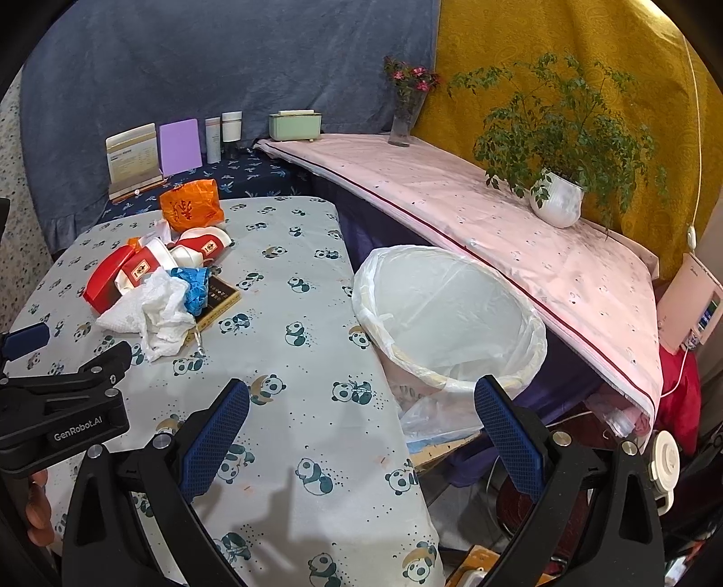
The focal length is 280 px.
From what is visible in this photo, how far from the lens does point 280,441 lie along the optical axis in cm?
19.8

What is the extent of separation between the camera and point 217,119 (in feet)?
2.583

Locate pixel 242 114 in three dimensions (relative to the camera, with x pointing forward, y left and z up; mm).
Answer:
(845, 478, 752)

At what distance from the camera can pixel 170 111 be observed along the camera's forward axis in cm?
67.2

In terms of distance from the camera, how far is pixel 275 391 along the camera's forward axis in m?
0.232

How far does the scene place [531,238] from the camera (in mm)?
504

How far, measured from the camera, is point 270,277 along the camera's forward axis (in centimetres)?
34.5

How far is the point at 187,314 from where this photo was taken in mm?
240

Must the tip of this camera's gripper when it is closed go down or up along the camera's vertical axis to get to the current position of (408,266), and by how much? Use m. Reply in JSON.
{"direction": "up", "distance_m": 0.093}

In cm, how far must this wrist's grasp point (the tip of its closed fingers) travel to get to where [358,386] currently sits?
12.2

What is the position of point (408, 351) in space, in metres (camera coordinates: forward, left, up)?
(0.528, -0.086, -0.092)

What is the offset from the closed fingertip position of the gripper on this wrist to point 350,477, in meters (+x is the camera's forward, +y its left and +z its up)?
(0.054, 0.011, -0.095)

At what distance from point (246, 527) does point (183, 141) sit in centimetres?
115.2

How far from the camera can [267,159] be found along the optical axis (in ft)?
3.053

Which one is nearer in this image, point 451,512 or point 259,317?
point 259,317

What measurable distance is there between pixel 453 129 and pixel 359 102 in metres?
0.436

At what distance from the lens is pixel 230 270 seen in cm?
35.1

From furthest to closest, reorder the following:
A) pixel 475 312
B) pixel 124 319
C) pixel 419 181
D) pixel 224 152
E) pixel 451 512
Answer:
1. pixel 224 152
2. pixel 451 512
3. pixel 419 181
4. pixel 475 312
5. pixel 124 319

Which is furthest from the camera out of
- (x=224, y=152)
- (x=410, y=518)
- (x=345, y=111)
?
(x=345, y=111)

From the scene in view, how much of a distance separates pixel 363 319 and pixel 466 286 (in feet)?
0.718

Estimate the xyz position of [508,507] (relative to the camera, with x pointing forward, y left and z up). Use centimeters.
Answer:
(40.6, -29.9, -42.0)

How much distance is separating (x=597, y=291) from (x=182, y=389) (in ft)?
2.098

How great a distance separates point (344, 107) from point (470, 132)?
0.561 metres

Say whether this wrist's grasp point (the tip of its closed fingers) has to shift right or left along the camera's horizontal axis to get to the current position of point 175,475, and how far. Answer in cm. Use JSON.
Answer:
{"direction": "left", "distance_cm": 5.4}

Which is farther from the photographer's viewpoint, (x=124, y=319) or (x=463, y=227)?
(x=463, y=227)

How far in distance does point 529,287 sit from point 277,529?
1.353 ft

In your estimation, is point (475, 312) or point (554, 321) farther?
point (475, 312)
